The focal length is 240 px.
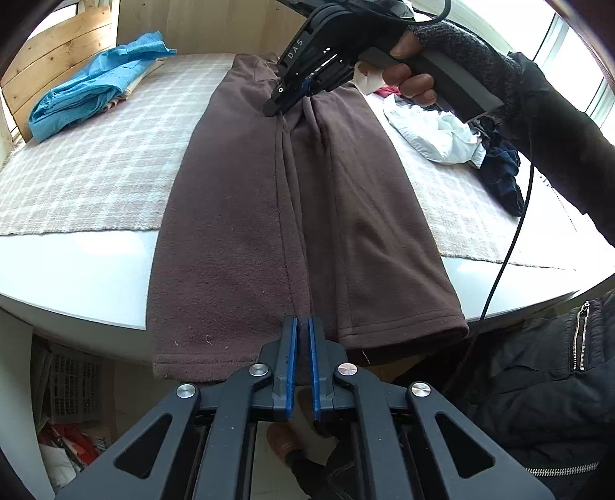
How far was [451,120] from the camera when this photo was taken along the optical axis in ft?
0.937

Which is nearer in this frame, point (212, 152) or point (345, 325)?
point (345, 325)

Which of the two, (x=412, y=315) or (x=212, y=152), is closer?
(x=412, y=315)

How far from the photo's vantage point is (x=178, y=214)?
0.461 feet

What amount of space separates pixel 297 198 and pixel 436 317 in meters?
0.124

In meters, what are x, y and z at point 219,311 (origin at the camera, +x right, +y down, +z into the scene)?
(-0.046, 0.027, 0.117)

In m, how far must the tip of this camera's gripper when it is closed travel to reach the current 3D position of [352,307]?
0.028

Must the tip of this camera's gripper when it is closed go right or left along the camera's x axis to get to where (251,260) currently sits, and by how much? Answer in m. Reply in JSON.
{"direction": "left", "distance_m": 0.031}

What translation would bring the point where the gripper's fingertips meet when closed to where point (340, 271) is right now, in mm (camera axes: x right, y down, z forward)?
(22, -27, 12)

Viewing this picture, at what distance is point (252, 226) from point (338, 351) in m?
0.094

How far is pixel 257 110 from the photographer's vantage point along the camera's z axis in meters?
0.213

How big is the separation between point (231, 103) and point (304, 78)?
3.94 inches

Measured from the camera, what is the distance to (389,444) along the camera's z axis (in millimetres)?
42

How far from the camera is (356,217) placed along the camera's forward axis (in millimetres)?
159

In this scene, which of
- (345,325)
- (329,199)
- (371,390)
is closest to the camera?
(371,390)

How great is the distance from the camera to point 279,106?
0.195 metres

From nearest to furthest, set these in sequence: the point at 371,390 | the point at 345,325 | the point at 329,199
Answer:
1. the point at 371,390
2. the point at 345,325
3. the point at 329,199

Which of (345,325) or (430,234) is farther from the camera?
(430,234)

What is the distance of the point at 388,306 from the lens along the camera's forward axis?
0.131m

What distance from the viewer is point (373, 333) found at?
0.121 m

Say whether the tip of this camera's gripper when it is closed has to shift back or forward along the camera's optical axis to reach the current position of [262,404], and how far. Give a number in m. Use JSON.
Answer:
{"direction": "back", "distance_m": 0.068}

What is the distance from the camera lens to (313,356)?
0.283ft

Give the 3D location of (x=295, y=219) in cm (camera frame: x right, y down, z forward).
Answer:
(-0.7, -2.7, 15.8)

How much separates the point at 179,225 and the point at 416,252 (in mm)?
164

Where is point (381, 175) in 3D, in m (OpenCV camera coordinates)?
(0.067, -0.075, 0.194)

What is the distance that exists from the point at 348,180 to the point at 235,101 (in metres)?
0.169
